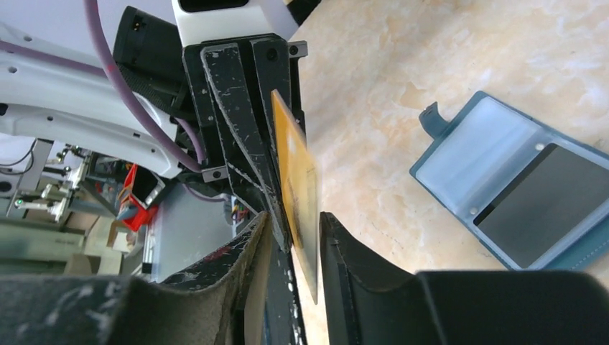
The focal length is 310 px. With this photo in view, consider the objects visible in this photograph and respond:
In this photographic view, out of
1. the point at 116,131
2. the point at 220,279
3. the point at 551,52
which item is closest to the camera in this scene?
the point at 220,279

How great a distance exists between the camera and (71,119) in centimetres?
35.6

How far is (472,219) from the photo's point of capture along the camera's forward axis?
264 mm

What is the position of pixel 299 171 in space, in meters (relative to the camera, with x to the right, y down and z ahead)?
(-0.002, -0.001, 0.125)

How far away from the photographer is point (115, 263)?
3868 millimetres

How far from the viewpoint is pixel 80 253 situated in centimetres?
433.7

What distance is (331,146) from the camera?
439mm

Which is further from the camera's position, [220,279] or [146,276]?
[146,276]

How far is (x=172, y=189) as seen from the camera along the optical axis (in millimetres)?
856

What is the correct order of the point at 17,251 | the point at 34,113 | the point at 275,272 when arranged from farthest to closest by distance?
the point at 17,251 → the point at 275,272 → the point at 34,113

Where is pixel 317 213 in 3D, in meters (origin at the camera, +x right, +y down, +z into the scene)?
(0.005, 0.014, 0.117)

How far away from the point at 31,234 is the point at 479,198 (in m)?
5.83

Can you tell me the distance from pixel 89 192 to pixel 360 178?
11.784 ft

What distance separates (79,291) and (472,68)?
1.192ft

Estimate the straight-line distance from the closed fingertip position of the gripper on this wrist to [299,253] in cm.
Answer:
2.4

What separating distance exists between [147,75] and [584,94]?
346 millimetres

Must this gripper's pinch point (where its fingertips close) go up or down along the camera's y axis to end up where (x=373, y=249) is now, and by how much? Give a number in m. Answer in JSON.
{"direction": "down", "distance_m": 0.061}

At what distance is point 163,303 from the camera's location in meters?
0.04

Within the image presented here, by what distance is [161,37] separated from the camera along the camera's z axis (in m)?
0.24

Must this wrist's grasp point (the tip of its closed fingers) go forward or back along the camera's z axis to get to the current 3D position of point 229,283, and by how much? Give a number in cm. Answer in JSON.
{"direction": "back", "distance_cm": 8.0}

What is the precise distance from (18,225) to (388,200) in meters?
5.78

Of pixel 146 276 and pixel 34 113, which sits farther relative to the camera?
pixel 146 276

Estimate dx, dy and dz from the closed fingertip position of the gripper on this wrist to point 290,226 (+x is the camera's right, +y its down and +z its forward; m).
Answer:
(-0.004, 0.007, 0.017)

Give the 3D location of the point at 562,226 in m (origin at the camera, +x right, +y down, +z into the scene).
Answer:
(0.180, 0.036, 0.214)

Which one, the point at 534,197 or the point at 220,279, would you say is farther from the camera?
the point at 534,197

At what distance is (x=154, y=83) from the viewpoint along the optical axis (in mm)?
257

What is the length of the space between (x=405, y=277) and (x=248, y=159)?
0.12m
